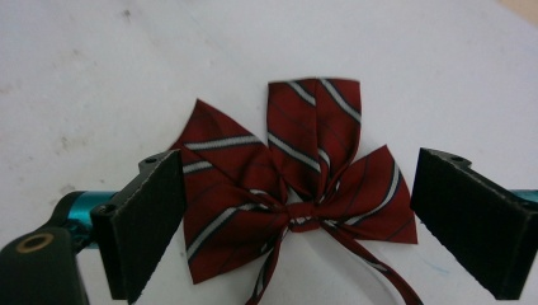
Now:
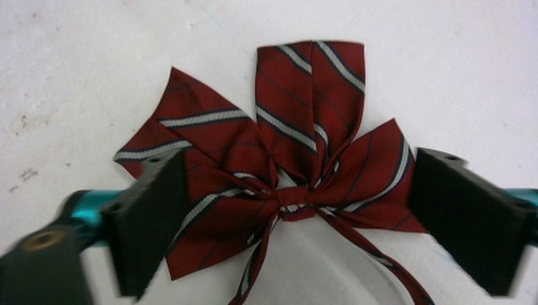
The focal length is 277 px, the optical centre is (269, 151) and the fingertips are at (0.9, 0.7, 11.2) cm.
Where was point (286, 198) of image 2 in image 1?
[295, 211]
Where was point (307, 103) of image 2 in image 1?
[312, 131]
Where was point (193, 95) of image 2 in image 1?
[214, 123]
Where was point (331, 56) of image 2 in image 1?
[332, 91]
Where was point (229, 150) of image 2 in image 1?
[244, 170]
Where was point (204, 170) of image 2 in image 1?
[224, 187]
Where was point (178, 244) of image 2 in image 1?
[199, 252]
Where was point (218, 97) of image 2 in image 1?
[235, 124]
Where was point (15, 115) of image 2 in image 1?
[57, 137]
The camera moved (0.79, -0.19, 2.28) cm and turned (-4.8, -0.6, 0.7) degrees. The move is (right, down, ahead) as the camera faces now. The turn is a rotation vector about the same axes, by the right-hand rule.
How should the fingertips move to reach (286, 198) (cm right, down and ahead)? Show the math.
In image 1: (295, 211)
Lens distortion: small
Without the rotation = (295, 211) rotated by (4.8, 0.6, -0.7) degrees = (298, 187)
Parallax in x = 298 - 286 = 12 px
Pixels from centre = 298 - 269 = 29 px
Depth = (focal length * move right - pixels from centre * move ahead) / parallax = (277 * 0.79 - 29 * 2.28) / 12 = (218.83 - 66.12) / 12 = 152.71 / 12 = 12.7 cm
Right of the camera = (x - centre x) * depth / focal length = (286 - 269) * 12.7 / 277 = 0.8 cm
Down from the camera = (y - centre y) * depth / focal length = (198 - 151) * 12.7 / 277 = 2.2 cm
Offset = (right, down, depth) - fingertips = (0.8, 2.2, 12.7) - (0.9, 0.7, 11.2) = (-0.1, 1.5, 1.5) cm
Between the fingers? no
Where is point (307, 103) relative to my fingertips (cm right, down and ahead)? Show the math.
In image 1: (312, 131)
Lens distortion: small
Without the rotation = (312, 131) rotated by (4.8, 0.6, -0.7) degrees = (315, 107)
Parallax in x = 315 - 307 = 8 px, too small to triangulate
Depth ≈ 14.9 cm
Right of the camera = (x - centre x) * depth / focal length = (307 - 269) * 14.9 / 277 = 2.0 cm
Down from the camera = (y - centre y) * depth / focal length = (103 - 151) * 14.9 / 277 = -2.6 cm
Offset = (right, down, depth) - fingertips = (2.0, -2.6, 14.9) - (0.9, 0.7, 11.2) = (1.1, -3.3, 3.7) cm
Between the fingers? no
